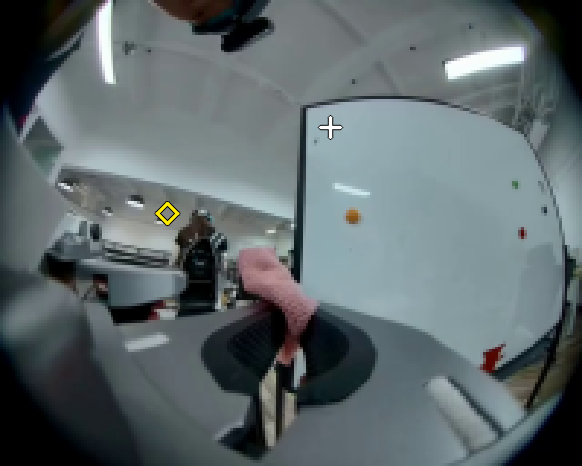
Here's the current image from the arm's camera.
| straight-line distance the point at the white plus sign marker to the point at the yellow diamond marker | 7.36 metres |
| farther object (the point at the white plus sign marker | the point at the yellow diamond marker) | the point at the yellow diamond marker |
